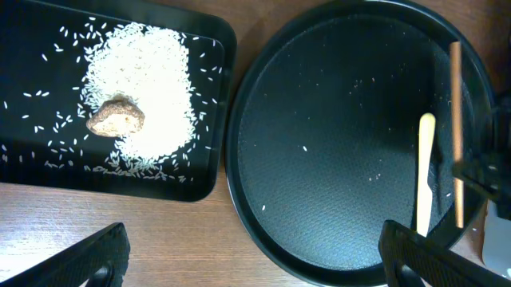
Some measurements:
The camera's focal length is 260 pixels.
Lining the jaws up with the black rectangular tray located at <33, 19> requires a translation of 23 cm left and 7 cm up.
The approach depth from the fingertips to the black rectangular tray located at <33, 19> is about 22 cm.
